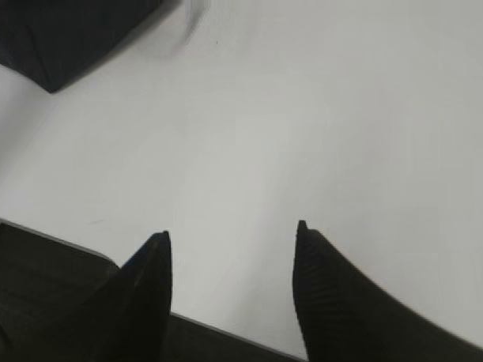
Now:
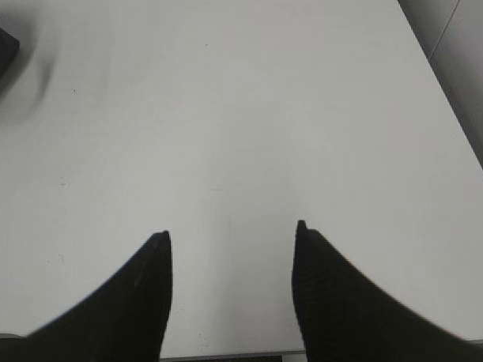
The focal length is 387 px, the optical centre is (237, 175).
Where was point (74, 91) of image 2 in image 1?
[216, 42]
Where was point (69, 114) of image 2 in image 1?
[205, 64]
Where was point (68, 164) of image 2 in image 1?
[193, 112]
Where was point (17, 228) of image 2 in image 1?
[135, 159]
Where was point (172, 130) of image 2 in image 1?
[299, 108]
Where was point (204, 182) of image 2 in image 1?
[316, 172]
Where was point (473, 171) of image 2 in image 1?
out of view
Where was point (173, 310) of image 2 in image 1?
[253, 287]
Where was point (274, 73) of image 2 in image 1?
[426, 77]
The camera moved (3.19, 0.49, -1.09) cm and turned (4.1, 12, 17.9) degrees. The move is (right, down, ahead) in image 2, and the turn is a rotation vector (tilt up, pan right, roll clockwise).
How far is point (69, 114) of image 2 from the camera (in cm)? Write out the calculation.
Same point in image 1: (205, 64)
Lens distortion: small
Corrected for the turn = (205, 64) rotated by (-4.1, -12, -17.9) degrees = (93, 117)
Disparity in x = 93 − 69 = 24 px
Pixels from centre = 93 − 237 = -144 px
Depth = (focal length × move right − pixels from centre × move ahead) / disparity = (387 × 3.19 − (-144) × (-1.09)) / 24 = (1234.53 − 156.96) / 24 = 1077.57 / 24 = 44.9 cm
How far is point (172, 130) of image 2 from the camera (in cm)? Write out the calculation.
Same point in image 1: (299, 108)
Lens distortion: small
Corrected for the turn = (299, 108) rotated by (-4.1, -12, -17.9) degrees = (200, 133)
Disparity in x = 200 − 172 = 28 px
Pixels from centre = 200 − 237 = -37 px
Depth = (focal length × move right − pixels from centre × move ahead) / disparity = (387 × 3.19 − (-37) × (-1.09)) / 28 = (1234.53 − 40.33) / 28 = 1194.2 / 28 = 42.6 cm
